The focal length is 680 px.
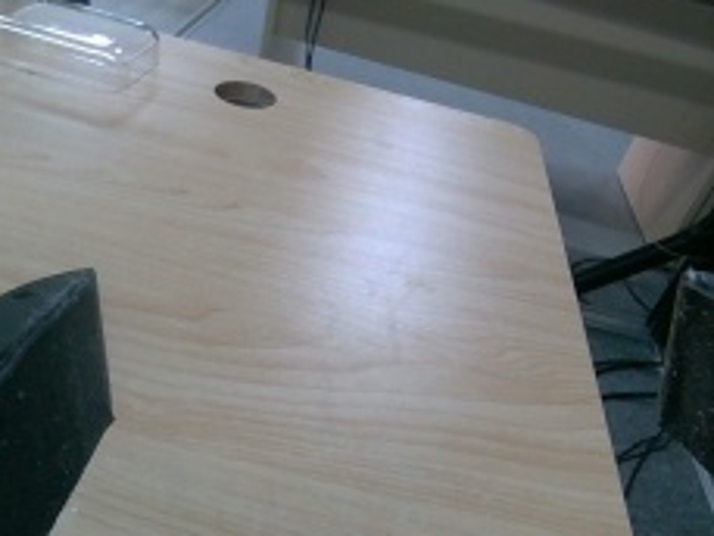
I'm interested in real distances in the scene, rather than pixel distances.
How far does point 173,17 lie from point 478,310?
2450 mm

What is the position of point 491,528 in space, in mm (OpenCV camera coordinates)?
(53, 103, 265)

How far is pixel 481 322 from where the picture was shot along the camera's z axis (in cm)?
37.2

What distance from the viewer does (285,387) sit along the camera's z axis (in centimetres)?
30.1

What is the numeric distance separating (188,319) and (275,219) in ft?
0.345

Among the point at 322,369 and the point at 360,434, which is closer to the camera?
the point at 360,434

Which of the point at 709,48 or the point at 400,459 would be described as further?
the point at 709,48

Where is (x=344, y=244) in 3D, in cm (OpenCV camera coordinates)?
(-0.7, -1.4, 40.1)

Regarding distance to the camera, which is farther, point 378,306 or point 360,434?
point 378,306

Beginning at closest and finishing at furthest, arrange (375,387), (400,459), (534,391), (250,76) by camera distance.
(400,459) → (375,387) → (534,391) → (250,76)

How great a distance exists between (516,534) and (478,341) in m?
0.114

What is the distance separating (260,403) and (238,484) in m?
0.043

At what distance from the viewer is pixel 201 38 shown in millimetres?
2390

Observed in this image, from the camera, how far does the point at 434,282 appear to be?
1.288ft

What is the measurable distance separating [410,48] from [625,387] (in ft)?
2.895

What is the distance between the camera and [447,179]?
49.8 cm

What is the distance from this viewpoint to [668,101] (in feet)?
5.021

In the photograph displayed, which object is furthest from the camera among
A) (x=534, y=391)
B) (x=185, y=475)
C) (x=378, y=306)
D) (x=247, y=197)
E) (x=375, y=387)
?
(x=247, y=197)

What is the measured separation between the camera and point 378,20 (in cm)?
152.2

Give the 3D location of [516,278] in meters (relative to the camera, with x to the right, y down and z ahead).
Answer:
(0.096, 0.007, 0.413)

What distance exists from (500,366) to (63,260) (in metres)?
0.226

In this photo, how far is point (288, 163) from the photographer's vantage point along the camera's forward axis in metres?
0.467

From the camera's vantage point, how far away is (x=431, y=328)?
0.358 metres
